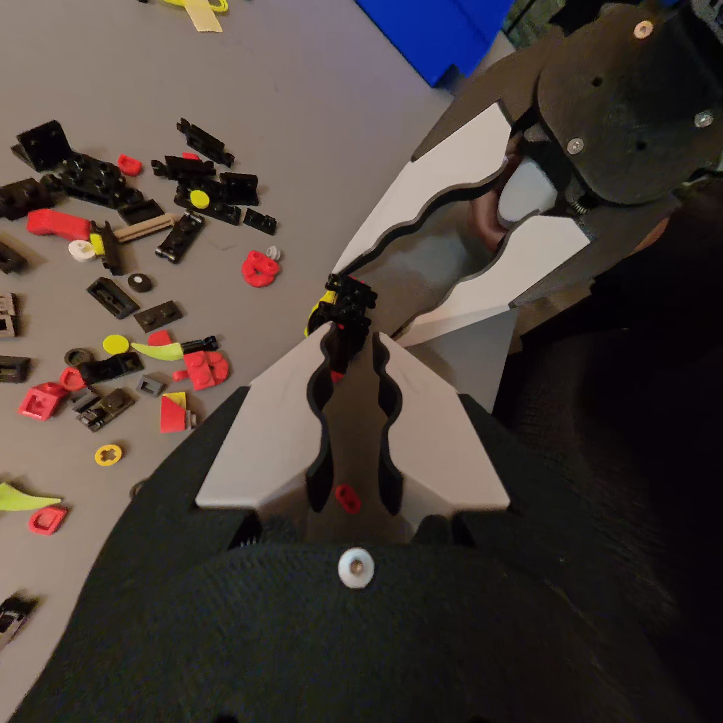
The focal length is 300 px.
the spot at x=688, y=178 z distance from camera:
0.121 metres
excess range of the spot at x=584, y=305 relative to the spot at x=32, y=639:
0.215 metres
nearest to cam (the spot at x=450, y=659|the spot at x=681, y=418):
The spot at x=450, y=659
depth to the spot at x=49, y=161:
0.121 metres
depth to the spot at x=435, y=89:
0.280 metres
the spot at x=681, y=418–the spot at x=688, y=178 distance:
0.126 metres
point-to-point distance the spot at x=32, y=639–the spot at x=435, y=89:
0.422 metres
